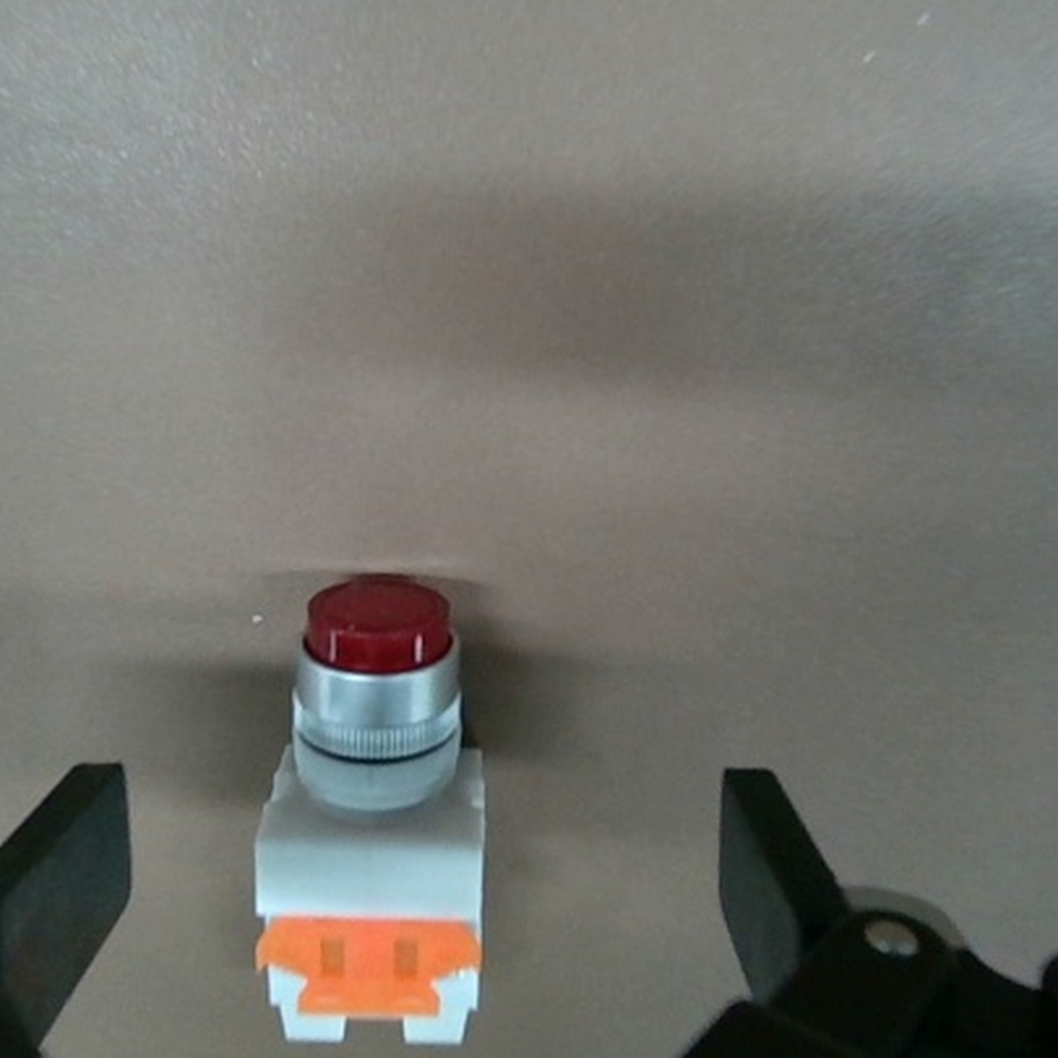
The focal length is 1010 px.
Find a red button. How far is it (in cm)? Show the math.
Pixel: (371, 626)
Edges: (308, 625), (449, 625)
Size in the image = 449 - 308 = 141 px
Real size ≈ 2.3 cm
Distance from the camera = focal length · real size / size in the image = 1010 · 2.3 / 141 = 16.5 cm
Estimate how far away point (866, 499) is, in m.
0.177
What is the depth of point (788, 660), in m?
0.184
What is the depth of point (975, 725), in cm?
18.9
